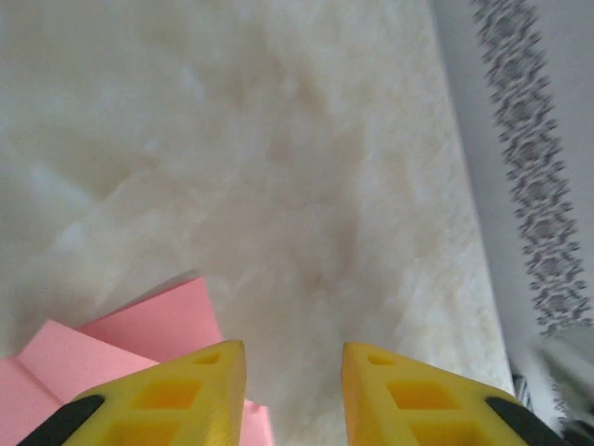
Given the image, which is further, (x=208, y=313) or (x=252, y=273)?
(x=252, y=273)

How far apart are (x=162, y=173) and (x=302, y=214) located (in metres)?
0.098

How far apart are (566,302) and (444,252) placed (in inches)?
11.36

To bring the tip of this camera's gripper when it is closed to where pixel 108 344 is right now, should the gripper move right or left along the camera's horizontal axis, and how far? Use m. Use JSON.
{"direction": "left", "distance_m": 0.072}

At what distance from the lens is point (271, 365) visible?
204 millimetres

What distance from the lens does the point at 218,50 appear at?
0.667 feet

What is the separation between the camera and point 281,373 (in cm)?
20.8

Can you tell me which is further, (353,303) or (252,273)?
(353,303)

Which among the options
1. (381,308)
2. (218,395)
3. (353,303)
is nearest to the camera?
(218,395)

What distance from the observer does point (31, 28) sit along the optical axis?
136 millimetres

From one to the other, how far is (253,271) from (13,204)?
0.371 feet

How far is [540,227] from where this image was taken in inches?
21.41

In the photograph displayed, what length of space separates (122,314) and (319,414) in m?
0.143

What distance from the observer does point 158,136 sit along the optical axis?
0.556 ft

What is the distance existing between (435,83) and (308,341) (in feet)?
1.300

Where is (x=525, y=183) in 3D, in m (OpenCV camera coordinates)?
(0.352, -0.064, 0.542)

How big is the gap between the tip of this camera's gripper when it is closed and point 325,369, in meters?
0.156

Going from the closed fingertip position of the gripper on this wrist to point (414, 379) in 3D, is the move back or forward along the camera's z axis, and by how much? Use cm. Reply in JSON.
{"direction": "back", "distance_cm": 2.2}

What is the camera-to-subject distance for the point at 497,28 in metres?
0.516

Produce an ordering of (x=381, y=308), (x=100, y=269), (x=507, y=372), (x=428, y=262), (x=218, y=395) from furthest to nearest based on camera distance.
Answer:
1. (x=507, y=372)
2. (x=428, y=262)
3. (x=381, y=308)
4. (x=100, y=269)
5. (x=218, y=395)

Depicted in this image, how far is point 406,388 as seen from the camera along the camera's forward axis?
72mm

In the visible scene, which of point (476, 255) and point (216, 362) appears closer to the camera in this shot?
point (216, 362)

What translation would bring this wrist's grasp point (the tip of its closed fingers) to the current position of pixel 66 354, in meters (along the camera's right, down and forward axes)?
(-0.082, 0.012, 0.038)

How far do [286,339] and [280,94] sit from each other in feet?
0.506

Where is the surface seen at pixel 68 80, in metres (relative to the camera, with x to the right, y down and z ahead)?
(-0.088, -0.058, 0.143)

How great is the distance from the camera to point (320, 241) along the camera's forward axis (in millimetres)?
251

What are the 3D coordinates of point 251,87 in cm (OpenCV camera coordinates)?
(-2.4, -8.3, 21.9)
